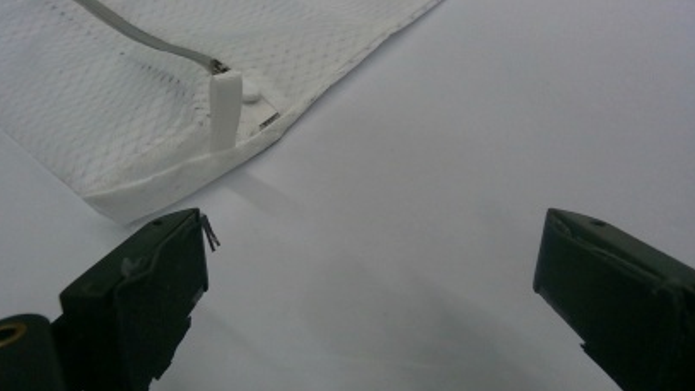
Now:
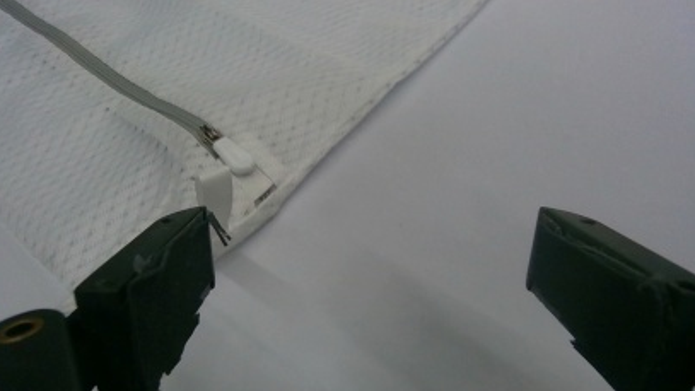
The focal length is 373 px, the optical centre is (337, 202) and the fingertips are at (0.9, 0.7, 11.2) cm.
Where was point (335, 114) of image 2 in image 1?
[335, 57]
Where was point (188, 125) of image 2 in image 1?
[199, 61]
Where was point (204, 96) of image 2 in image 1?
[213, 40]
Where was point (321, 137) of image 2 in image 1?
[322, 76]
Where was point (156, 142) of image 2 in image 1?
[169, 77]
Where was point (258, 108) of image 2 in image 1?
[264, 49]
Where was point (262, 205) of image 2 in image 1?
[266, 129]
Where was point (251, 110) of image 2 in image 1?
[258, 50]
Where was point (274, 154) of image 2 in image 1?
[277, 88]
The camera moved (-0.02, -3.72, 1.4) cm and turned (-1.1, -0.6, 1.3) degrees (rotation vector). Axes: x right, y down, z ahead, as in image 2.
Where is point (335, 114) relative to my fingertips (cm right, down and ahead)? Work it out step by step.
In image 1: (335, 57)
Lens distortion: small
With the camera's turn undone = (335, 57) rotated by (1.1, 0.6, -1.3) degrees = (336, 49)
Shift in y = 49 - 114 = -65 px
Pixels from centre = 49 - 202 = -153 px
Depth = (focal length * move down - pixels from centre * move ahead) / shift = (373 * (-3.72) - (-153) * 1.4) / (-65) = (-1387.56 - (-214.2)) / (-65) = -1173.36 / (-65) = 18.1 cm
Right of the camera = (x - centre x) * depth / focal length = (335 - 337) * 18.1 / 373 = -0.1 cm
Down from the camera = (y - centre y) * depth / focal length = (114 - 202) * 18.1 / 373 = -4.3 cm
From the fingertips = (right, down, depth) - fingertips = (-0.1, -4.3, 18.1) - (0.9, 0.7, 11.2) = (-1.0, -5.0, 6.9) cm
Is that point where the fingertips would close? no
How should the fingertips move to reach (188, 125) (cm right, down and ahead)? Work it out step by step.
In image 1: (199, 61)
Lens distortion: small
With the camera's turn undone = (199, 61) rotated by (1.1, 0.6, -1.3) degrees = (199, 56)
Shift in y = 56 - 125 = -69 px
Pixels from centre = 56 - 202 = -146 px
Depth = (focal length * move down - pixels from centre * move ahead) / shift = (373 * (-3.72) - (-146) * 1.4) / (-69) = (-1387.56 - (-204.4)) / (-69) = -1183.16 / (-69) = 17.1 cm
Right of the camera = (x - centre x) * depth / focal length = (188 - 337) * 17.1 / 373 = -6.8 cm
Down from the camera = (y - centre y) * depth / focal length = (125 - 202) * 17.1 / 373 = -3.5 cm
From the fingertips = (right, down, depth) - fingertips = (-6.8, -3.5, 17.1) - (0.9, 0.7, 11.2) = (-7.7, -4.2, 5.9) cm
Is that point where the fingertips would close? no
